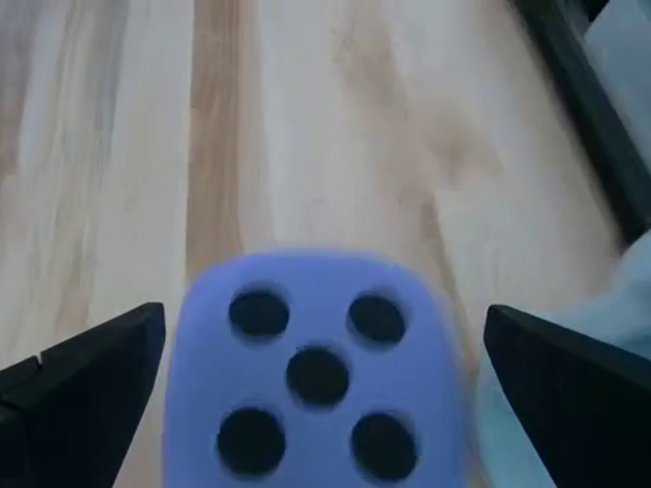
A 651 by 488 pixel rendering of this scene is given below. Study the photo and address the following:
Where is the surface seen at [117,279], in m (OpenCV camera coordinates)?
(-0.100, 0.017, 0.203)

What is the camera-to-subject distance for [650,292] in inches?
4.14

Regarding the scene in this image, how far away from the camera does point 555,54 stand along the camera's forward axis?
296 millimetres

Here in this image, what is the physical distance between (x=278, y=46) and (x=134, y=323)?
0.248 m

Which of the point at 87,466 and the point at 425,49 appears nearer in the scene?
the point at 87,466

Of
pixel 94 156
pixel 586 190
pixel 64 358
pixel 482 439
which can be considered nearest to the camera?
pixel 64 358

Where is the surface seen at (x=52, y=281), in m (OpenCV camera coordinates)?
(-0.130, 0.018, 0.198)

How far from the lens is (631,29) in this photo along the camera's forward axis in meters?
1.789

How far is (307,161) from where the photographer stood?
248 mm

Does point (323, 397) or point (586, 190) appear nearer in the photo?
point (323, 397)

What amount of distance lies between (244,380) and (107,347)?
0.045m

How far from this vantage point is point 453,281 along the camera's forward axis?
0.740ft

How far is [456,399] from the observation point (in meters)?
0.120

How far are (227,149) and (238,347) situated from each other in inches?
6.12

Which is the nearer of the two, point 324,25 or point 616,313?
point 616,313

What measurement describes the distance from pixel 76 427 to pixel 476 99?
0.929 ft

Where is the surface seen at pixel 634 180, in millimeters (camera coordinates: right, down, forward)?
(163, -34, 248)

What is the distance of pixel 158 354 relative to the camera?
0.323ft

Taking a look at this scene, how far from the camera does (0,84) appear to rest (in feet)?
0.808

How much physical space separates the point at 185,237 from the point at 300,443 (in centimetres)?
13.8

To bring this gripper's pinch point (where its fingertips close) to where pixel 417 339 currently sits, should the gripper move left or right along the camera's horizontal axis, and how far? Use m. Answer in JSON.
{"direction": "right", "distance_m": 0.024}

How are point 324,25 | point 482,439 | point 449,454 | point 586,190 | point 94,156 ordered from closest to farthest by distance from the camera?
1. point 449,454
2. point 482,439
3. point 94,156
4. point 586,190
5. point 324,25

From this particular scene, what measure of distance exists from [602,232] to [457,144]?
9.0 cm

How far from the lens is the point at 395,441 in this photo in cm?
11.2

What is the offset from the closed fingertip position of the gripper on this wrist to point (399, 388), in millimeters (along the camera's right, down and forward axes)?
(19, 19, 8)

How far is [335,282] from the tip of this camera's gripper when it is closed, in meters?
0.021

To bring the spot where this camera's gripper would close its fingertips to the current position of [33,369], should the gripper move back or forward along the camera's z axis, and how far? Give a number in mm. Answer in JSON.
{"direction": "back", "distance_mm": 45}
